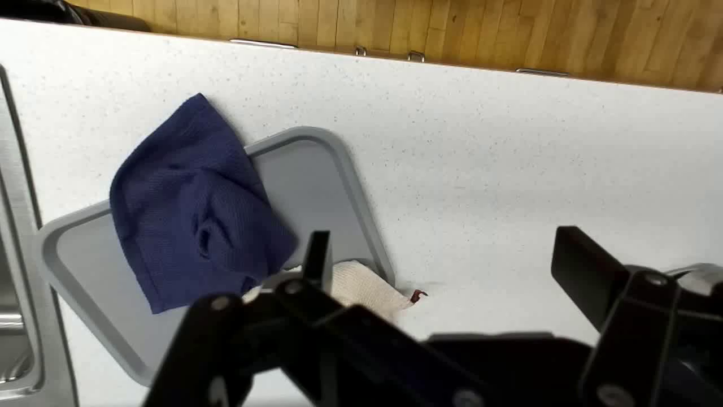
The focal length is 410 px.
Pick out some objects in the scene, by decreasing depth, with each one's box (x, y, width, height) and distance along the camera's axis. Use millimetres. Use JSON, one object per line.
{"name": "metal sink", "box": [0, 66, 77, 341], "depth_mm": 593}
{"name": "cream cloth", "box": [242, 261, 171, 60], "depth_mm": 555}
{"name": "gray plastic tray", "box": [33, 127, 361, 259], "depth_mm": 538}
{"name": "dark blue cloth", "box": [110, 94, 187, 220], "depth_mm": 475}

